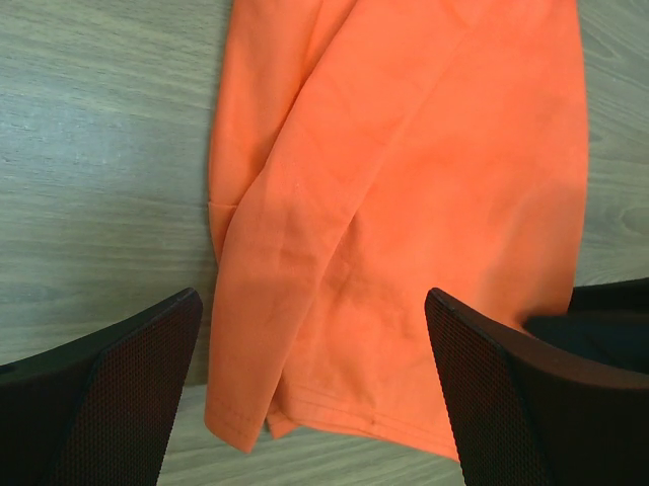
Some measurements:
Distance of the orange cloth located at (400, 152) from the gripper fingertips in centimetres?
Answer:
12.7 centimeters
